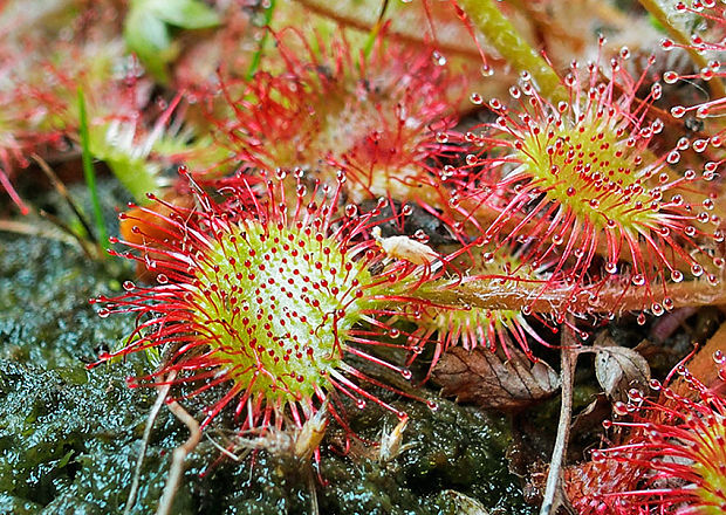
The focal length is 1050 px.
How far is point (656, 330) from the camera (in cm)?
6.8
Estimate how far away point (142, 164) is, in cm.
8.1
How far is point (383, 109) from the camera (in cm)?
7.5
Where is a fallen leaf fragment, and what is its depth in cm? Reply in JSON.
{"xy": [494, 378], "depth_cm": 6.5}
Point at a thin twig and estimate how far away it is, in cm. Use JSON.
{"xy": [64, 194], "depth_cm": 7.5}
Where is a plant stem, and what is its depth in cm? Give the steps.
Position in the image: (90, 171)
Edge pixels: (79, 88), (102, 258)
Apparent span = √((102 - 79)² + (258 - 88)²) = 172 px
Physical span ≈ 1.2 cm
Distance from the camera = focal length · physical span / apparent span = 1050 · 1.2 / 172 = 7.3 cm
